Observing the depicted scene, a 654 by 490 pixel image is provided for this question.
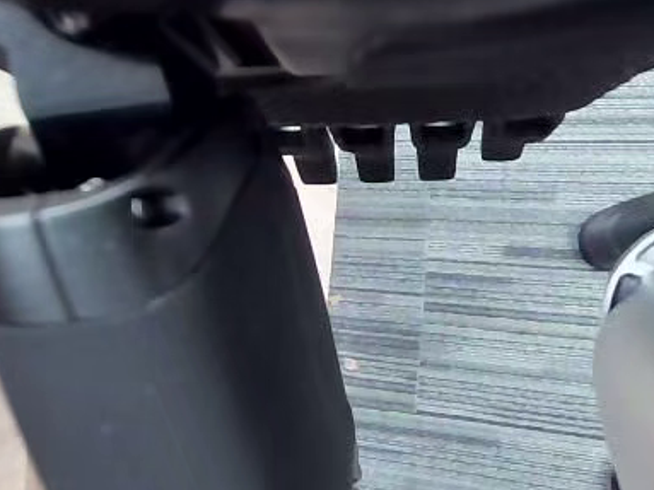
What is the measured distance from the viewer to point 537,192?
21.71 inches

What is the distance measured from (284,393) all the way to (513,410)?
0.55 meters

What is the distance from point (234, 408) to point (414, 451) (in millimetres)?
575

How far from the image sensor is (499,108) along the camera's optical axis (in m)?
0.07

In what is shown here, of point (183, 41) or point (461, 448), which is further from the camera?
point (461, 448)

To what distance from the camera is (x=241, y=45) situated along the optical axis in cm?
5.7

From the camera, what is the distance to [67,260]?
0.05 metres

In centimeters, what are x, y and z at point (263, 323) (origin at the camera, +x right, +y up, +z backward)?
(-0.8, -1.0, -6.5)

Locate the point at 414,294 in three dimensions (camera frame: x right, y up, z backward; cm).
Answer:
(10.2, -5.7, -59.3)

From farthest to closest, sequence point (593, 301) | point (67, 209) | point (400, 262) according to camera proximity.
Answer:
point (400, 262) → point (593, 301) → point (67, 209)

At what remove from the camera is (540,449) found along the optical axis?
0.54 metres

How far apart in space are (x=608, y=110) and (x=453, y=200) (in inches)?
7.55

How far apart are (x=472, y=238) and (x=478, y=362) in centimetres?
14.1

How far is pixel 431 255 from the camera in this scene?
1.931 feet

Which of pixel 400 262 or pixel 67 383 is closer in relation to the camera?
pixel 67 383

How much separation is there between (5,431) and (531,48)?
0.75 meters

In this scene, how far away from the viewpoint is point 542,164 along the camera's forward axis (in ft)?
1.81

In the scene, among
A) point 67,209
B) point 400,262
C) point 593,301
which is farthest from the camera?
point 400,262

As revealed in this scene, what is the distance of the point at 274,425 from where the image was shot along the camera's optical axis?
6.7cm

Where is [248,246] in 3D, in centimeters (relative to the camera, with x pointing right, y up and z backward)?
(-0.9, 0.0, -6.2)

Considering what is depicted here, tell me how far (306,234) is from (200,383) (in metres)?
0.03

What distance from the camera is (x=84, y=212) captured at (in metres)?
0.05
